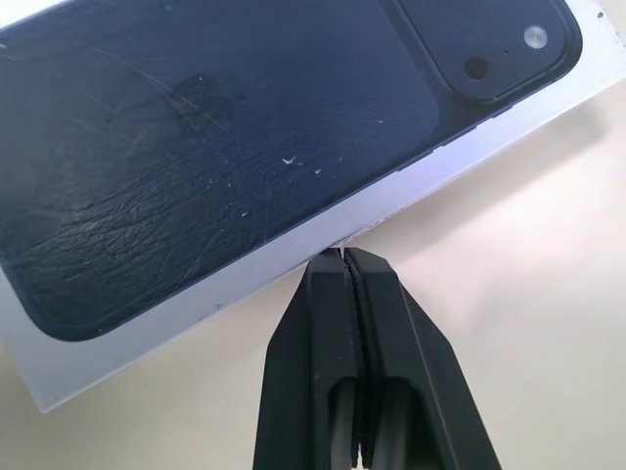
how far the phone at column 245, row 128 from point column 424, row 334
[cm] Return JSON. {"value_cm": 6.3}
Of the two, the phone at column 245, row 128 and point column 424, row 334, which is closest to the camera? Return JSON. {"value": "point column 424, row 334"}
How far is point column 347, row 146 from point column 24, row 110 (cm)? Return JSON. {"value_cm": 8.1}
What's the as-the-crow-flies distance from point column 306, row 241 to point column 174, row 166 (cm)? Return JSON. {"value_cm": 3.7}
